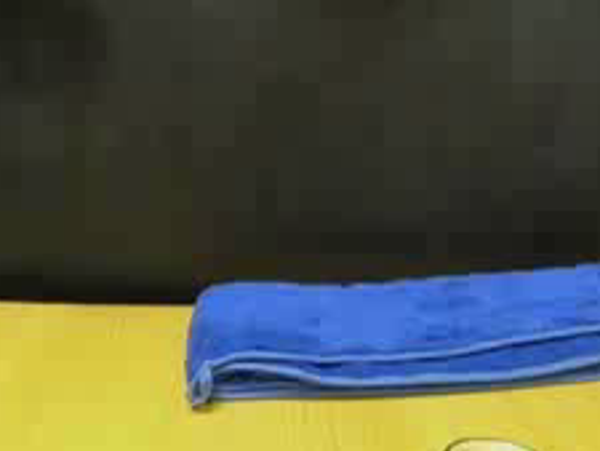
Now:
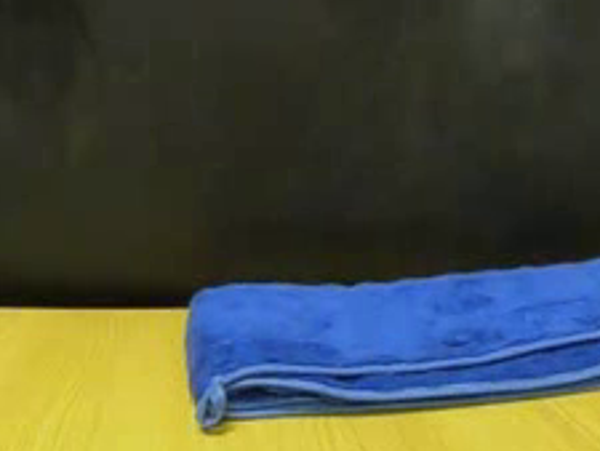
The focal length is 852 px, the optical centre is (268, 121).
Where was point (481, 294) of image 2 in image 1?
[467, 295]
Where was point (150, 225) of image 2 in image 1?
[170, 228]
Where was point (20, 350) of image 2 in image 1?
[42, 340]
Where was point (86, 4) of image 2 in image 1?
[108, 26]
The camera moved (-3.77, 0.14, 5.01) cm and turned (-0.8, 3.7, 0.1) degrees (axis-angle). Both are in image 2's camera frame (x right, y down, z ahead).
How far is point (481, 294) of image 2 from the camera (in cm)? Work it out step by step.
Match in image 1: (467, 295)
Lens distortion: too large to triangulate
Estimated depth ≈ 55.1 cm
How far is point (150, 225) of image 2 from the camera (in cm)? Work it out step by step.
Match in image 1: (170, 228)
Lens distortion: too large to triangulate
Estimated depth ≈ 61.8 cm
